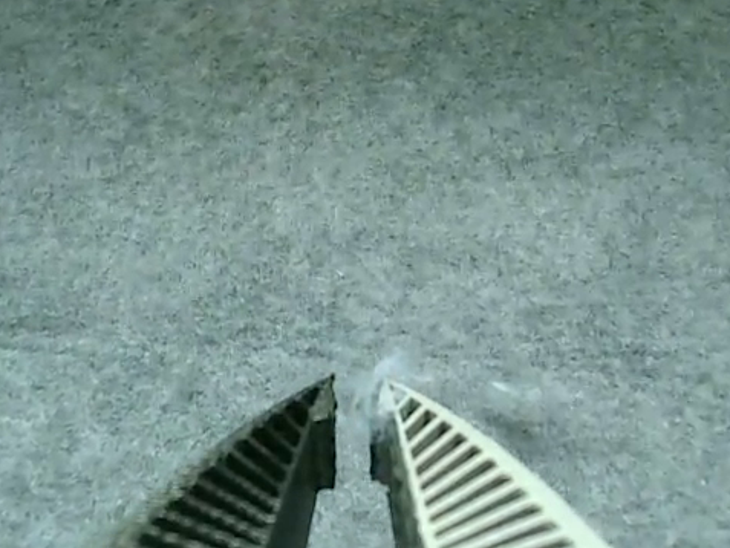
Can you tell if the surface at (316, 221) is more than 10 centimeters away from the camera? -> yes
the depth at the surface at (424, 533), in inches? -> 3.6
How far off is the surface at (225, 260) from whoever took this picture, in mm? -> 220
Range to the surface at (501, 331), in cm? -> 20.5
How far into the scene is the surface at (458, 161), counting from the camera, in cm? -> 23.2
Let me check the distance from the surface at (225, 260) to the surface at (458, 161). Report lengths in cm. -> 8.4
